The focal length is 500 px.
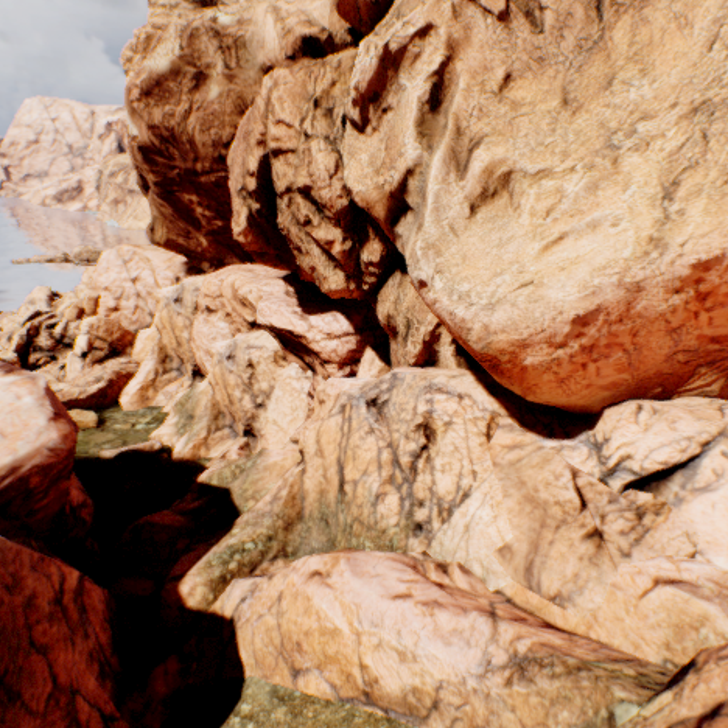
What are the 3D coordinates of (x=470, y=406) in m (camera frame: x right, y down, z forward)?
(3.35, 1.35, 15.49)

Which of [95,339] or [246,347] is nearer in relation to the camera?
[246,347]

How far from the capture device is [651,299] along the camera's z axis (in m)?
12.3

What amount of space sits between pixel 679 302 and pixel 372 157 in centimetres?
986

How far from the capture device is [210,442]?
30417 millimetres

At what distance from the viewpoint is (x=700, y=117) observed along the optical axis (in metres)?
13.5

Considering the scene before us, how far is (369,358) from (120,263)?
30.1 metres

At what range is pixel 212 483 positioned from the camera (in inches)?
841

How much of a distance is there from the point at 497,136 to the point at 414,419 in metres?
8.58

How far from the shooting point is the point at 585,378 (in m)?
13.2

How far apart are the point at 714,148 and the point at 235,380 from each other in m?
23.8

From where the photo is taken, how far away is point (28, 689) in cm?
903

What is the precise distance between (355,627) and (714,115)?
52.8 ft

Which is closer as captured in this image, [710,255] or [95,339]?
[710,255]

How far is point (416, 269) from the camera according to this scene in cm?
1367

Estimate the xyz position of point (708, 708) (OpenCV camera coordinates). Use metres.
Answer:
(4.30, 4.29, 6.06)

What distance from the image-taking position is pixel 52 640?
395 inches

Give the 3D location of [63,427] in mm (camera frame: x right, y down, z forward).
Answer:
(-8307, 1753, 13891)

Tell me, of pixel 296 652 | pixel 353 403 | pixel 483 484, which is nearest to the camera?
pixel 296 652

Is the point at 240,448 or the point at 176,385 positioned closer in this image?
the point at 240,448

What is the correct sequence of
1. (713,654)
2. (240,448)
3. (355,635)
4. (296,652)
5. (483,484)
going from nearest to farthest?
(713,654) → (355,635) → (296,652) → (483,484) → (240,448)

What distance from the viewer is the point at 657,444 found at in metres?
13.0

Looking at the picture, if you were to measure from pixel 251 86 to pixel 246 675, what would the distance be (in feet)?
87.6
